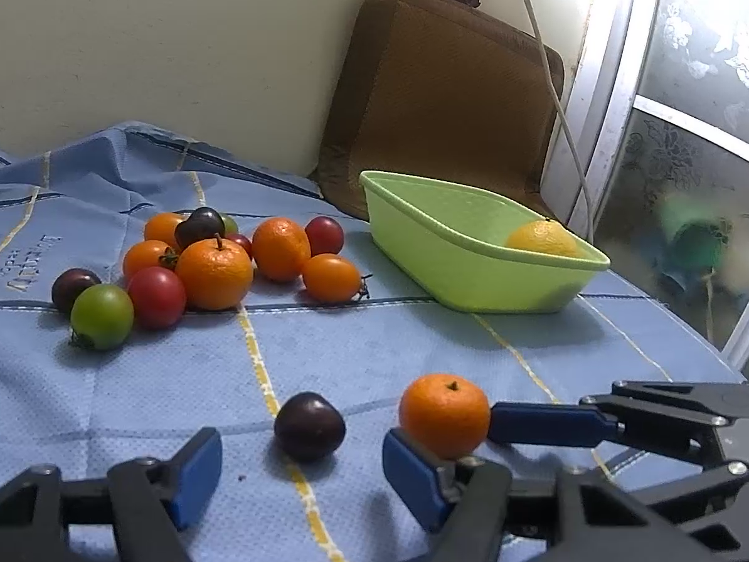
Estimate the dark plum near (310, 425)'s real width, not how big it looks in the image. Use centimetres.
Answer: about 2.5 cm
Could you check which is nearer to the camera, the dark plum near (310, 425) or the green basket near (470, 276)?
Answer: the dark plum
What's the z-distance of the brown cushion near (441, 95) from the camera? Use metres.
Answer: about 0.495 m
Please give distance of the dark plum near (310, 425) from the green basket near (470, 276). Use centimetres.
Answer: about 16.7 cm
